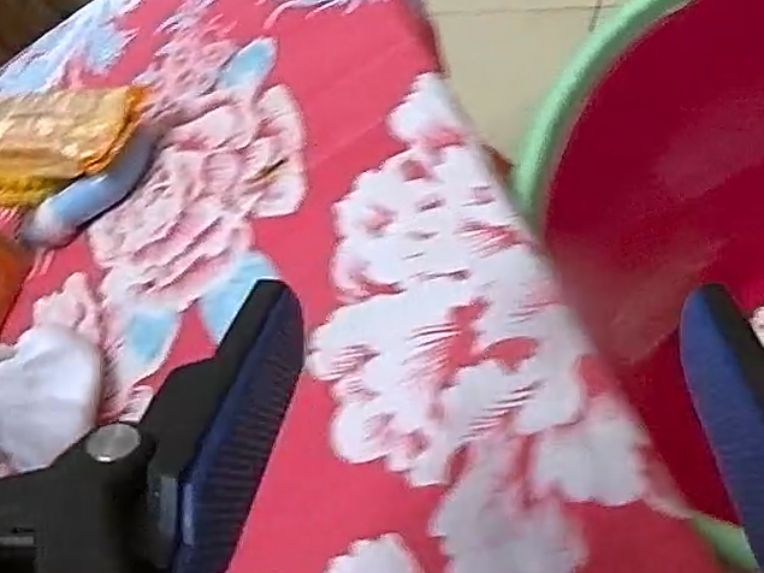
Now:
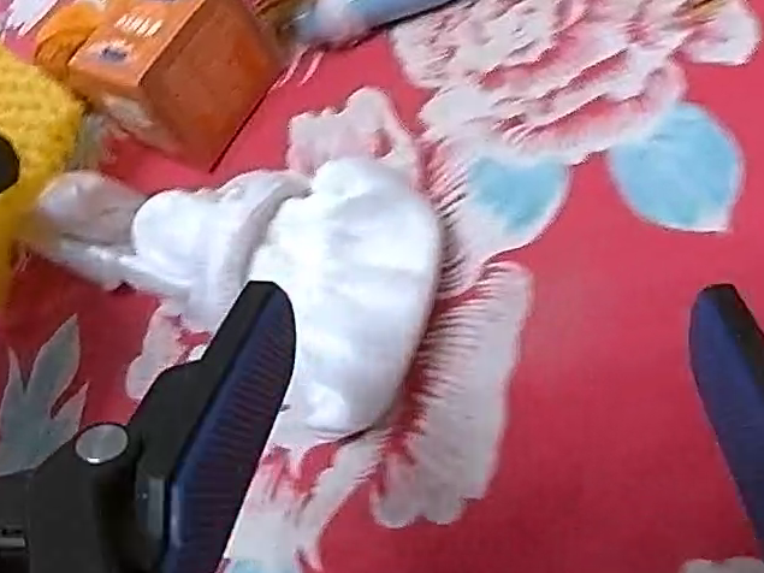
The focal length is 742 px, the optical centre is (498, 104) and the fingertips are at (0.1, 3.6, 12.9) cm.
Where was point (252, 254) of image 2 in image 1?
out of view
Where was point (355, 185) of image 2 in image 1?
[40, 345]
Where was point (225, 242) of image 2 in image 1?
out of view
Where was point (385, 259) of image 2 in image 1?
[58, 394]
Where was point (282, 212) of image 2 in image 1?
out of view
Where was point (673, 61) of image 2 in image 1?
[245, 221]
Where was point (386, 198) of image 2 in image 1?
[61, 351]
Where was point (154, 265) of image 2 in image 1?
out of view
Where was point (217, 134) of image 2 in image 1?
out of view
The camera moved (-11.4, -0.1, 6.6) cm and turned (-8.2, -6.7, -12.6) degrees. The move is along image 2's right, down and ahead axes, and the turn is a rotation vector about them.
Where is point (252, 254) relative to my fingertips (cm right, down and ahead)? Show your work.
In image 1: out of view, so can't triangulate
Depth by eye ≈ 15.7 cm
Right of the camera ≈ -5.5 cm
Down from the camera ≈ 3.4 cm
Offset = (right, down, depth) - fingertips = (-5.5, 3.4, 15.7) - (0.1, 3.6, 12.9) = (-5.6, -0.2, 2.8) cm
Would the fingertips close on that exact spot? no
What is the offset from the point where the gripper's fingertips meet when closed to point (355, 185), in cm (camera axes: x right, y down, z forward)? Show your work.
In image 1: (40, 345)
Lens distortion: too large to triangulate
Depth by eye ≈ 17.5 cm
Right of the camera = (x - centre x) * depth / focal length = (355 - 498) * 17.5 / 742 = -3.4 cm
Down from the camera = (y - centre y) * depth / focal length = (185 - 104) * 17.5 / 742 = 1.9 cm
Offset = (right, down, depth) - fingertips = (-3.4, 1.9, 17.5) - (0.1, 3.6, 12.9) = (-3.5, -1.7, 4.6) cm
Would the fingertips close on that exact spot? no
